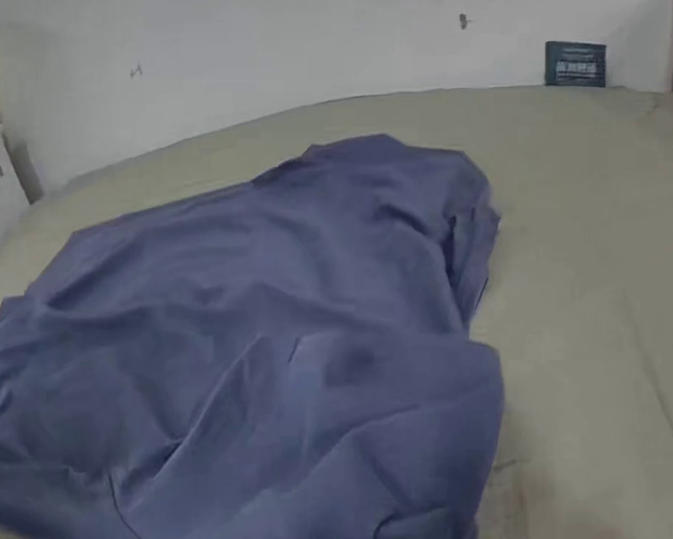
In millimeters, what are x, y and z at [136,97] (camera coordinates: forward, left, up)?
(1256, 682, 585)

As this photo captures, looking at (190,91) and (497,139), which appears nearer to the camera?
(497,139)

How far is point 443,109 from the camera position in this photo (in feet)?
2.625

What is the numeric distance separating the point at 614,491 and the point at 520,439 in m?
0.057

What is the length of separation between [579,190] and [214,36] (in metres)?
1.151

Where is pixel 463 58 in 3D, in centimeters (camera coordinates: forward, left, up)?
(105.3, -31.1, 60.5)

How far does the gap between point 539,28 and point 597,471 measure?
1189mm

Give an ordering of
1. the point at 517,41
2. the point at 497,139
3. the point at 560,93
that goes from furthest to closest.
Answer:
1. the point at 517,41
2. the point at 560,93
3. the point at 497,139

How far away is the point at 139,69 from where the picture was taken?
1203 mm

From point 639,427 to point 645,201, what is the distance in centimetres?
28.0

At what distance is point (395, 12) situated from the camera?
1.019 metres

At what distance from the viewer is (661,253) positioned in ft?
0.897

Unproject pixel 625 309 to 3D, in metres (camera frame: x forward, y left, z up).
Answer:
(0.238, -0.198, -0.020)

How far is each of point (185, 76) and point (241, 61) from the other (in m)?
0.192

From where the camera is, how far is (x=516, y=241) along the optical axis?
33.1 cm

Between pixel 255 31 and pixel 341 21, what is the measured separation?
0.809 feet

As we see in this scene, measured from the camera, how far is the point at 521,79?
1.043 metres

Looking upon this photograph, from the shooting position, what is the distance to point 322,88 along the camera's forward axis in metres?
1.169

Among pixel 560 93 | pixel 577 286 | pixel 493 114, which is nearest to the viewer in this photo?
pixel 577 286

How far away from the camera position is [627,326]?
0.737 feet

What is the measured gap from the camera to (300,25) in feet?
3.547

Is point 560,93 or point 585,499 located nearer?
point 585,499

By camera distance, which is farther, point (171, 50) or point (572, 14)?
point (171, 50)
